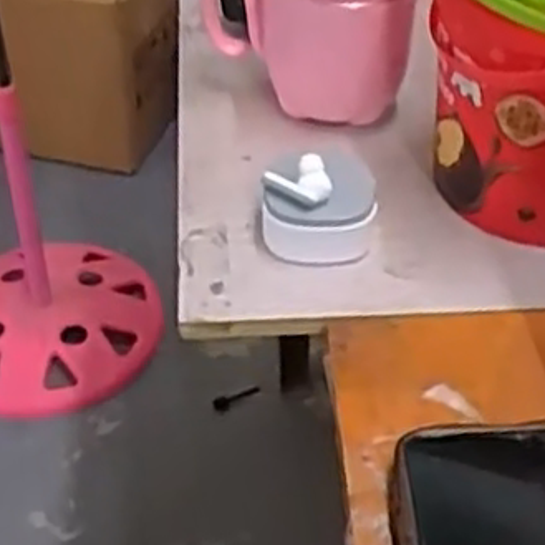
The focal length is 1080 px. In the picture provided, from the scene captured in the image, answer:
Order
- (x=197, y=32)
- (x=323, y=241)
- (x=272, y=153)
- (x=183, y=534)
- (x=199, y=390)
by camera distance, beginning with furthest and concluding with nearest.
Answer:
(x=199, y=390) → (x=183, y=534) → (x=197, y=32) → (x=272, y=153) → (x=323, y=241)

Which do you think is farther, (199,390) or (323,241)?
(199,390)

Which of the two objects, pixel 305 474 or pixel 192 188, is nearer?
pixel 192 188

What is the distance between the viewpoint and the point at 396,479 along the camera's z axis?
40.7cm

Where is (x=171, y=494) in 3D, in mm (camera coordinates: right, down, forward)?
(-116, 255, 1277)

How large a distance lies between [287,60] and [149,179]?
1.150 m

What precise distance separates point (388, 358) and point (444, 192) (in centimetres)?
11.5

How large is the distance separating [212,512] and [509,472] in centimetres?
87.9

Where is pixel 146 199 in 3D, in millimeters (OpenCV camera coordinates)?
(-203, -119, 1758)

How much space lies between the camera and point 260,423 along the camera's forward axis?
135.2 cm

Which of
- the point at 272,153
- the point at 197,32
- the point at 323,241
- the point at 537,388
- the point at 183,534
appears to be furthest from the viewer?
the point at 183,534

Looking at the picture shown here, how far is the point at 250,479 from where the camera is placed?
127.9 cm

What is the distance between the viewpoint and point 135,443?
1.342 meters

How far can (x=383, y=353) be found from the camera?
464 mm

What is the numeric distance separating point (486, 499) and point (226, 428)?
3.192 ft

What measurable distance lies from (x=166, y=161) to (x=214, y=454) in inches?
21.53

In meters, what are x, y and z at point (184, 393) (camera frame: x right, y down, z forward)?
(-0.110, 0.151, 1.384)

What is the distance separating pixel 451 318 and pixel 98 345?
3.273 feet

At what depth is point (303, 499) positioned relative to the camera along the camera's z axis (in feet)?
4.085

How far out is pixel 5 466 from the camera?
51.94 inches

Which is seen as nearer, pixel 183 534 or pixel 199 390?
pixel 183 534

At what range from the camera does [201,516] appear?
4.085ft

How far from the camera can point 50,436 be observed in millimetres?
1354
